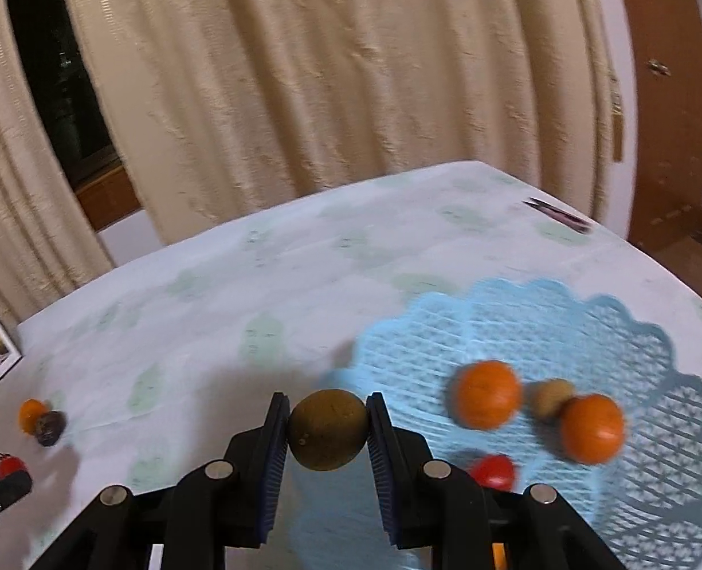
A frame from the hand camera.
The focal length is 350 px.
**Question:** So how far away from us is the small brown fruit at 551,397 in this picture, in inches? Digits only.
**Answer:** 7

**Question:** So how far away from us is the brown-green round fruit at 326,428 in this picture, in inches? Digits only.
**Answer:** 4

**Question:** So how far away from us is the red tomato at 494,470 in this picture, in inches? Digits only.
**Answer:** 6

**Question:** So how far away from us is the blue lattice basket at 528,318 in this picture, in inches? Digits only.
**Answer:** 8

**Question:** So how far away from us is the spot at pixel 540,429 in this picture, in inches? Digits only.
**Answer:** 7

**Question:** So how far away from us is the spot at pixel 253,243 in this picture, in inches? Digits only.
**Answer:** 18

